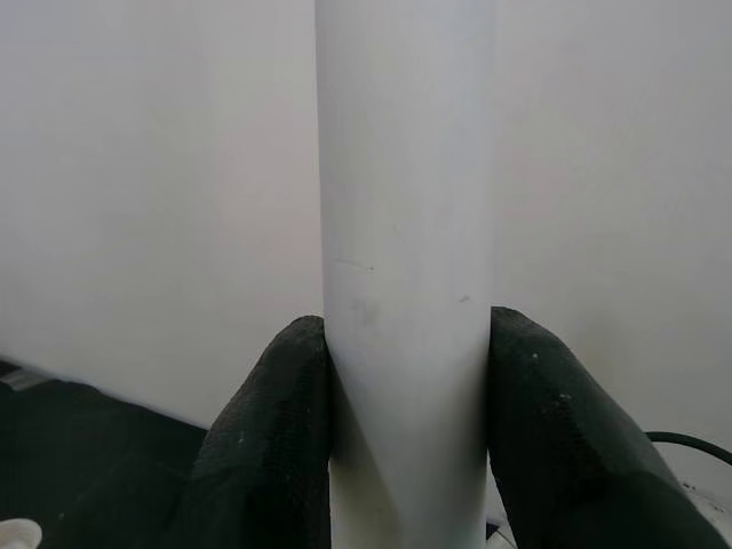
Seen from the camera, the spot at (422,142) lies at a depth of 7.1 centimeters.
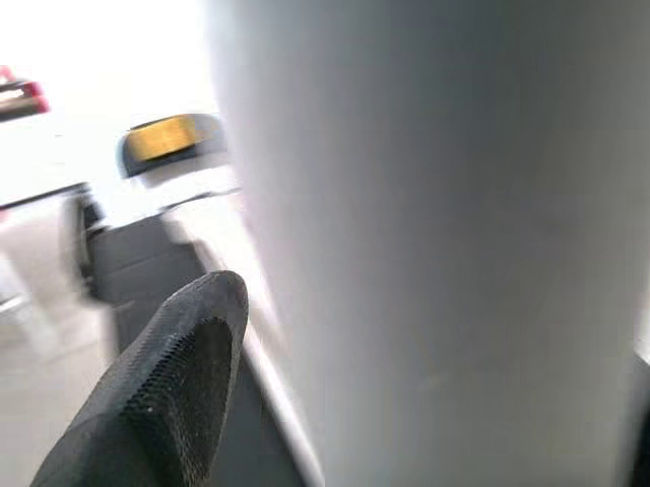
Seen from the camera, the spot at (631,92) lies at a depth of 7.1 centimeters.
